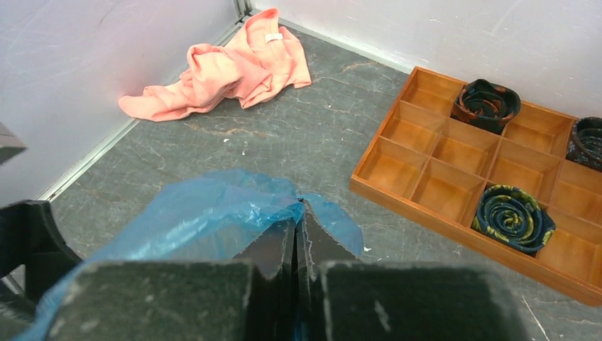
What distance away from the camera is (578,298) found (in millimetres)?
389

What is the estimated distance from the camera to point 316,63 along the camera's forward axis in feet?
2.110

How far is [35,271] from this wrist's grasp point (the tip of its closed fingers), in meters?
0.236

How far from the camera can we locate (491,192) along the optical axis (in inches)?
16.55

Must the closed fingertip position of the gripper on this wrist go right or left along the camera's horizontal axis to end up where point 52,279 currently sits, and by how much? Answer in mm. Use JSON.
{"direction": "left", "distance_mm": 196}

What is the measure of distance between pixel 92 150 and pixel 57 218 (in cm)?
13.9

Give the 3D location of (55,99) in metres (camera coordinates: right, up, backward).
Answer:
(-0.433, 0.127, -0.538)

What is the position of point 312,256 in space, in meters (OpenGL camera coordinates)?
(0.003, -0.022, -0.079)

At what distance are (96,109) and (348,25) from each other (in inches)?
21.24

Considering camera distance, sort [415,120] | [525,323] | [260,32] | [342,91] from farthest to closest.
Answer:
[260,32], [342,91], [415,120], [525,323]

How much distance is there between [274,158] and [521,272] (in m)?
0.401

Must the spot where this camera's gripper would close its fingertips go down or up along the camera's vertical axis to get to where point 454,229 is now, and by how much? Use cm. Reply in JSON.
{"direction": "down", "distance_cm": 6.3}

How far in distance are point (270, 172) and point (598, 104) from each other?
523mm

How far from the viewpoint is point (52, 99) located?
1.755 feet

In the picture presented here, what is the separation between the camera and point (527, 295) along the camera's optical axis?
0.404 m

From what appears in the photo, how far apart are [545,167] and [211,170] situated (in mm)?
535

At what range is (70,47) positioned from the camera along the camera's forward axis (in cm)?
52.0

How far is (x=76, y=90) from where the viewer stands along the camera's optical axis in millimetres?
559

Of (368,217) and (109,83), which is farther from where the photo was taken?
(109,83)

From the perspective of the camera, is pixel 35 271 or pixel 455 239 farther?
pixel 455 239

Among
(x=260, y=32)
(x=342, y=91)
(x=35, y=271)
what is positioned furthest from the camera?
(x=260, y=32)

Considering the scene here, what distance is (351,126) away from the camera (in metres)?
0.559

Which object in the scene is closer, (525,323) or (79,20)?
(525,323)

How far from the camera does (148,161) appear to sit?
56.2 cm

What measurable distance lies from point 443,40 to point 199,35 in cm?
53.2

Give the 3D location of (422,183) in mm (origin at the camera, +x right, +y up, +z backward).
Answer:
(192, -19, -481)

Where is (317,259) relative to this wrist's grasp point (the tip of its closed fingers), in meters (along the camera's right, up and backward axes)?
(0.006, -0.005, 0.073)
